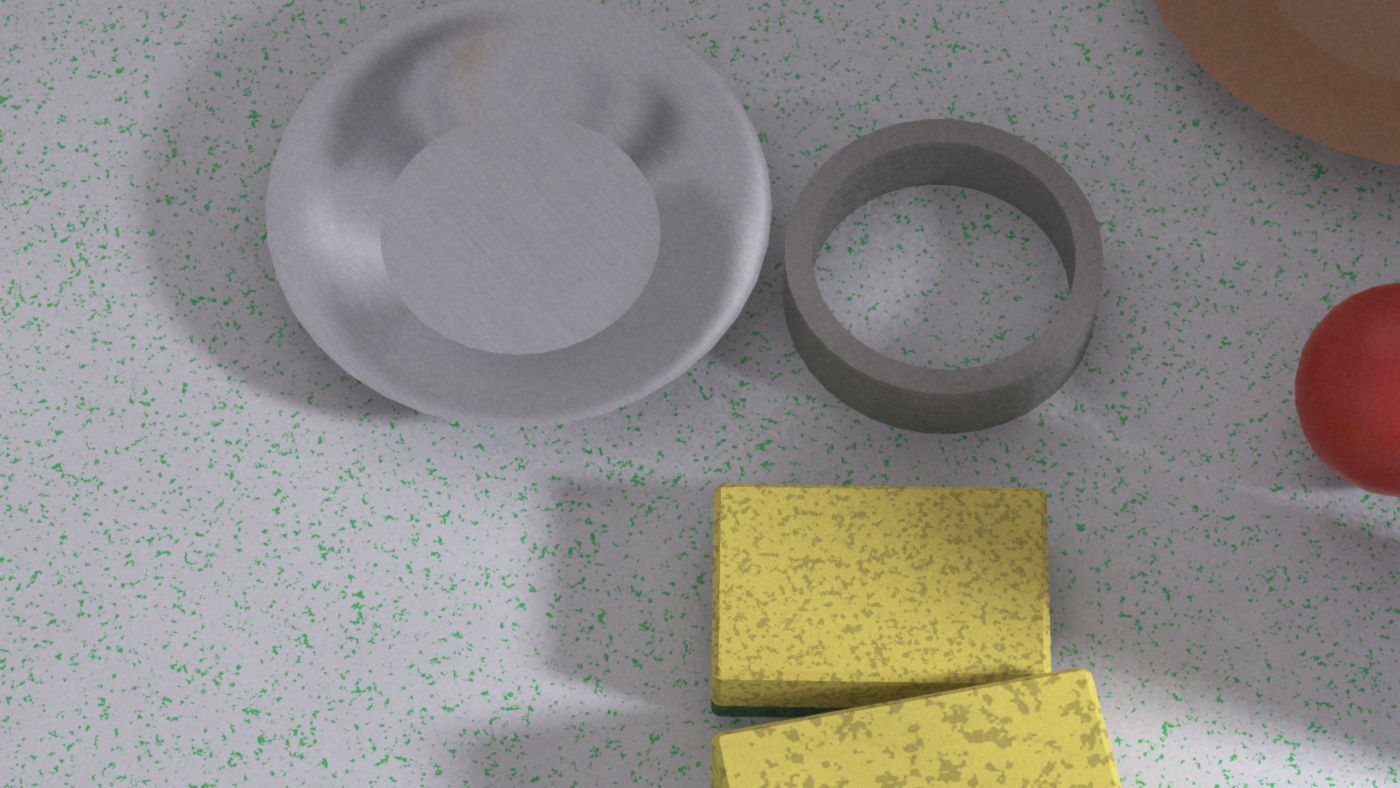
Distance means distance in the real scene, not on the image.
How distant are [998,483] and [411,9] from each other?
236 millimetres

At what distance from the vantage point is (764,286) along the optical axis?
1.398 metres

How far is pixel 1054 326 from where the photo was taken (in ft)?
4.475

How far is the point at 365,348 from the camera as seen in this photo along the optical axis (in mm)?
1369

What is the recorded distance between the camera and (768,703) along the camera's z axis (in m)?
1.322

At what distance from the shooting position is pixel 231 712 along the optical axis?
4.366ft

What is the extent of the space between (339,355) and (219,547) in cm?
6.4

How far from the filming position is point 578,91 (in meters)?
1.420

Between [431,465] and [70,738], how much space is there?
0.427 ft

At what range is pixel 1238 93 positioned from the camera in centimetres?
140.6

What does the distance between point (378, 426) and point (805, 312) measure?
5.00 inches

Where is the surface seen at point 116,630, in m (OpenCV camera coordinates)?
(-0.164, 0.066, 1.343)

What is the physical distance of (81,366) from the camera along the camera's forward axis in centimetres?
138.4

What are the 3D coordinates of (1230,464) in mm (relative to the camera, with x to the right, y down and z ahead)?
(152, 20, 1370)

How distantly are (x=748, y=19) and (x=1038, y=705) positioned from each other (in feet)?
0.857

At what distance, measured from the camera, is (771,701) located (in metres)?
1.321

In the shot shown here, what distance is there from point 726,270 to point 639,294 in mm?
28

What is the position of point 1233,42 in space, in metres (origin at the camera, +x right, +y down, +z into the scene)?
(0.159, -0.105, 1.422)
